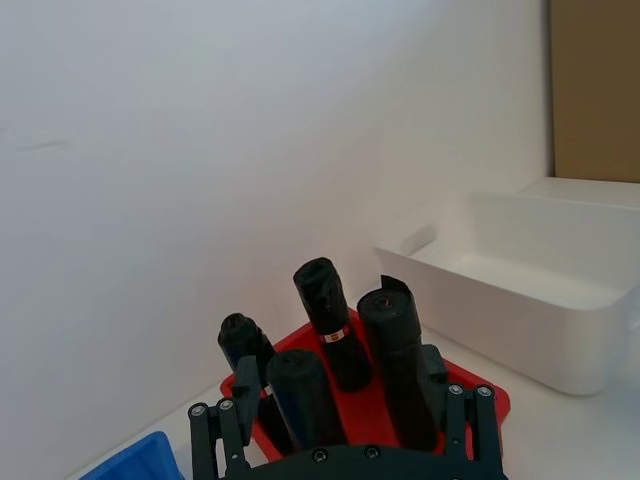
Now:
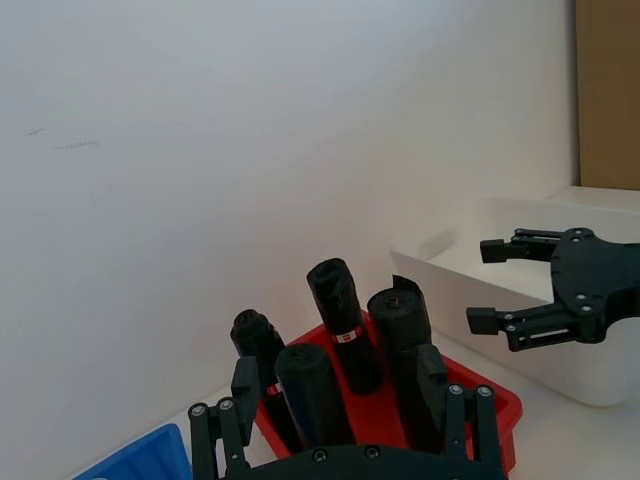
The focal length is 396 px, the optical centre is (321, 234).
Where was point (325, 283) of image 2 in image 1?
[312, 284]
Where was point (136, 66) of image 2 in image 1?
[109, 62]
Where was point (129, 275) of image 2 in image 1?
[108, 280]
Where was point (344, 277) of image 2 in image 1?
[331, 277]
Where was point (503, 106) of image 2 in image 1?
[481, 100]
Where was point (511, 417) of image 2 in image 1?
[501, 412]
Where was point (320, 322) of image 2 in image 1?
[306, 321]
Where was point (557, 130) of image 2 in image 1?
[532, 123]
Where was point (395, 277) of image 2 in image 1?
[383, 277]
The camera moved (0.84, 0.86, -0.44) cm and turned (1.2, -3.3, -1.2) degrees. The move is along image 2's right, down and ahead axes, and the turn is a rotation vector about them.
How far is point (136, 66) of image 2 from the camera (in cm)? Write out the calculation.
Match in image 1: (109, 62)
Lens distortion: small
With the camera's turn undone = (109, 62) rotated by (-1.2, 3.3, 1.2) degrees = (143, 72)
Disparity in x = 143 - 136 = 7 px, too small to triangulate
Depth by eye ~ 42.1 cm
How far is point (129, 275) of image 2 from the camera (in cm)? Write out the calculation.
Match in image 1: (108, 280)
Lens distortion: small
With the camera's turn undone = (108, 280) rotated by (-1.2, 3.3, 1.2) degrees = (135, 283)
Disparity in y = 283 - 275 = 8 px, too small to triangulate
Depth by eye ~ 45.2 cm
